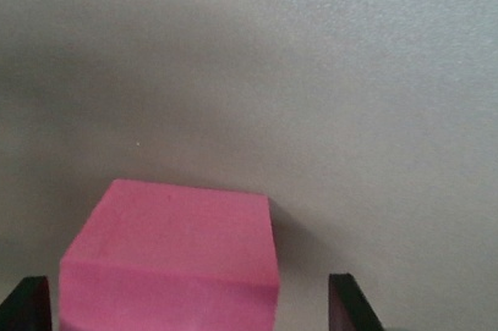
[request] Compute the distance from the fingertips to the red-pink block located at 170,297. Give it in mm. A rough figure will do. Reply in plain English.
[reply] Looks like 45 millimeters.
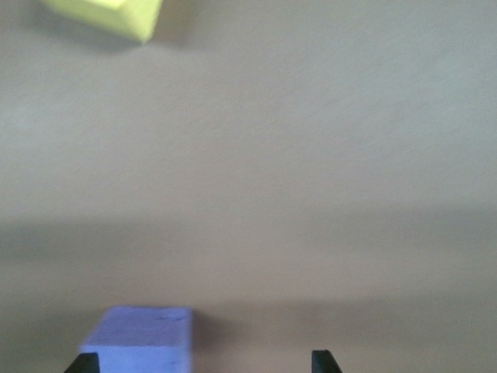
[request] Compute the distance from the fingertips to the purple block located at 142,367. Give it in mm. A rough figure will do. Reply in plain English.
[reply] Looks like 82 millimeters.
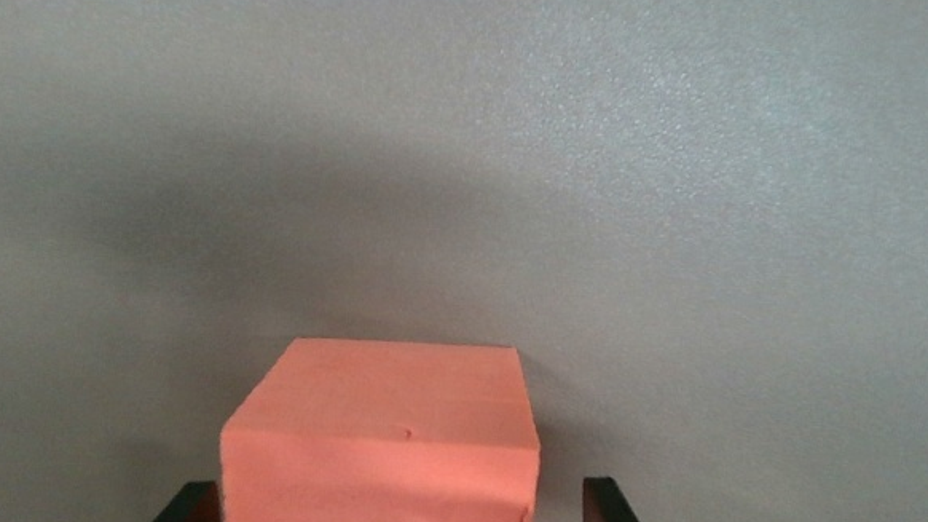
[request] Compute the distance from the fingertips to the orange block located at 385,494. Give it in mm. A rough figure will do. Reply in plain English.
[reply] Looks like 51 millimeters.
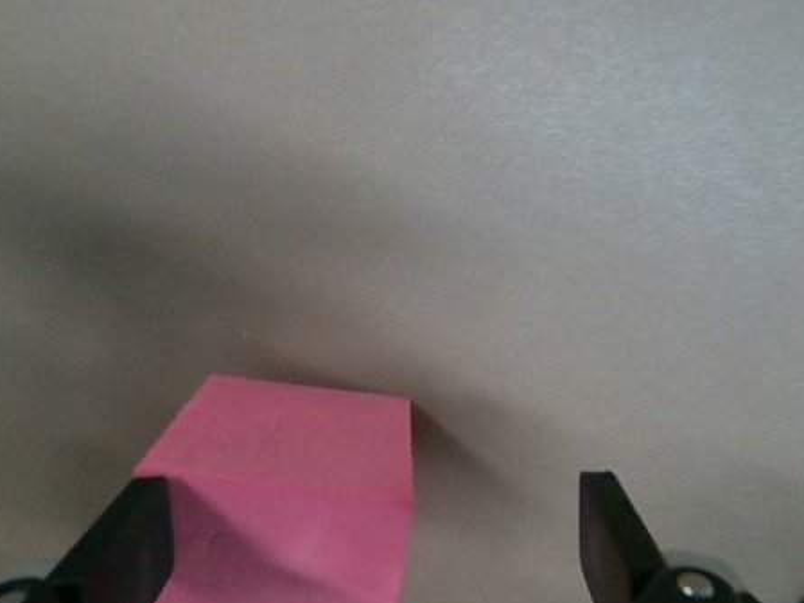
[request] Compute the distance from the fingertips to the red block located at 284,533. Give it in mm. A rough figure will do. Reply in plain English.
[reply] Looks like 28 millimeters.
